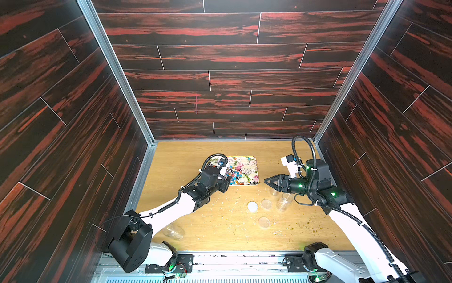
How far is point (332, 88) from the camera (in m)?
0.95
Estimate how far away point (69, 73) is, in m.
0.61
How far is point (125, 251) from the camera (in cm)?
43.0
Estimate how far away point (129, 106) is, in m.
1.00
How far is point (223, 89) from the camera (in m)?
0.94
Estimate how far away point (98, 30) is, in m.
0.72
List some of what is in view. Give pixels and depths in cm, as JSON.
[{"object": "white patterned jar lid", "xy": [252, 207], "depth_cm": 90.7}, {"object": "clear plastic jar lid", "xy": [266, 204], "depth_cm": 92.6}]
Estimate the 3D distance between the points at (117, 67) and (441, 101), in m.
1.26
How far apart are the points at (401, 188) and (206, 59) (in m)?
0.97
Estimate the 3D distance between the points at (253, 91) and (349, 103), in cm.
52.0
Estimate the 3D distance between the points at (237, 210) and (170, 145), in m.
0.65
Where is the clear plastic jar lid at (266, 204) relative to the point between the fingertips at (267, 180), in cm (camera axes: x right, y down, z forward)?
4.5, 15.6, 20.6
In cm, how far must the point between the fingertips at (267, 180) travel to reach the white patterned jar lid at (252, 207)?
25.2
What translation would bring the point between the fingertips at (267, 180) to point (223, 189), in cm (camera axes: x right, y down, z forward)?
-18.3, 4.7, 4.0
